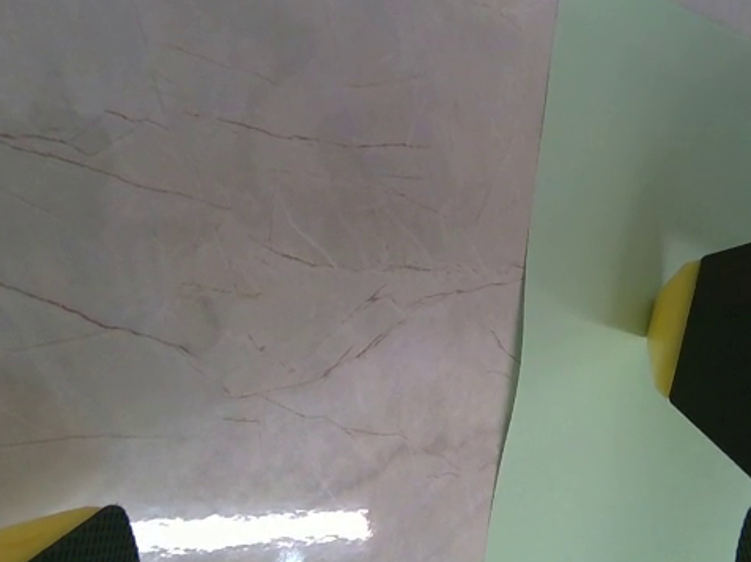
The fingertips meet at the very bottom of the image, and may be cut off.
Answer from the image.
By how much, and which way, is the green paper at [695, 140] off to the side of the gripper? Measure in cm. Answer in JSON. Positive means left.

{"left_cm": -7.9}

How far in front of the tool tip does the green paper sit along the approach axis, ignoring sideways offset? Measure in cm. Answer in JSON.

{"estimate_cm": 11.7}

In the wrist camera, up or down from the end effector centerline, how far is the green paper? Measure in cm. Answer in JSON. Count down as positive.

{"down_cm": -3.6}

